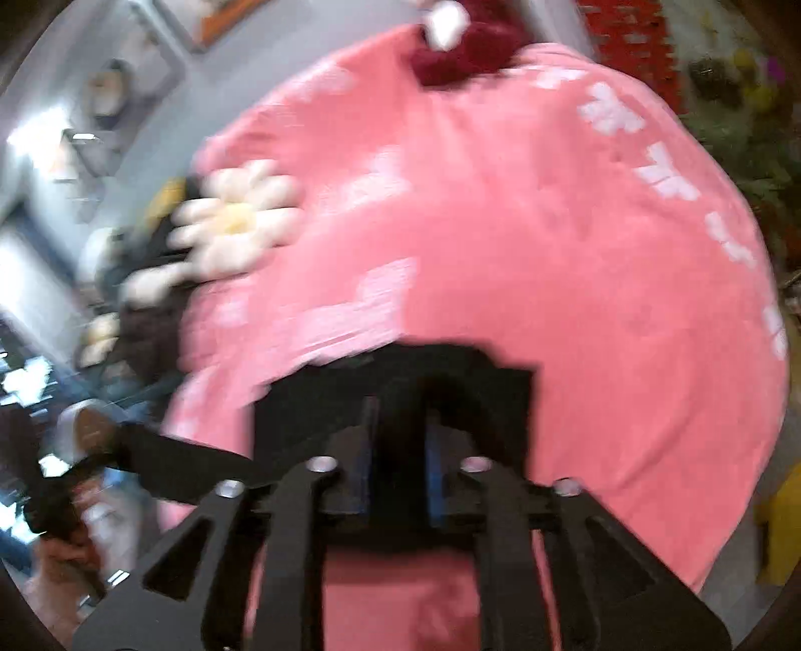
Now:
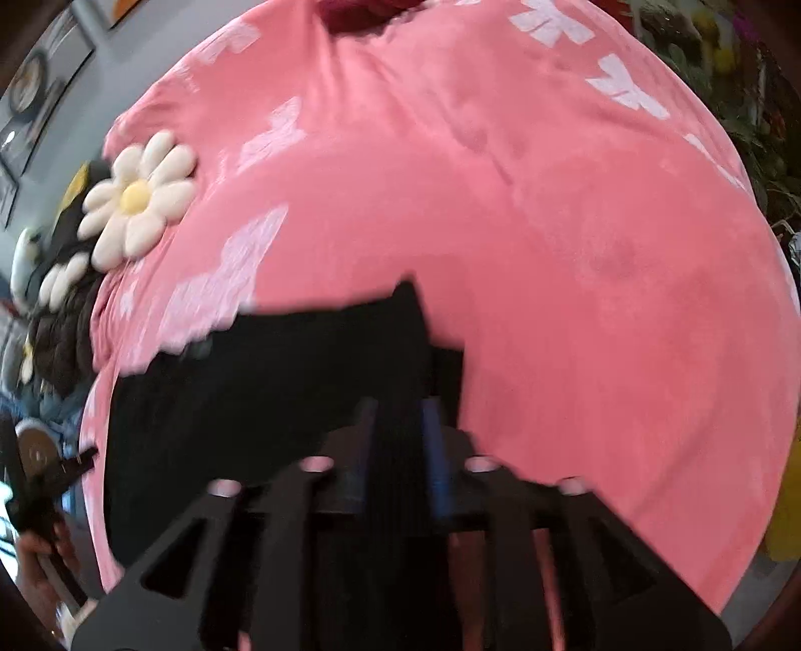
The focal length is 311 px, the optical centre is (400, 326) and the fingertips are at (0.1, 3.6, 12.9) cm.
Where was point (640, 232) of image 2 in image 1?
[657, 303]
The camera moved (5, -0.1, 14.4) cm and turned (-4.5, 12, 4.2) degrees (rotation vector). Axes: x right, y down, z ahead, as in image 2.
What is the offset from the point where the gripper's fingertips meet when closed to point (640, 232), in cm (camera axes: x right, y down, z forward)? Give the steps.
In image 1: (657, 303)
Lens distortion: too large to triangulate
Depth by eye ≈ 16.8 cm
Right of the camera ≈ 17.4 cm
Down from the camera ≈ -6.9 cm
Offset = (right, down, depth) - fingertips = (17.4, -6.9, 16.8) - (0.1, 3.6, 12.9) = (17.3, -10.5, 3.9) cm
If I closed now, would that point be between the fingertips? no
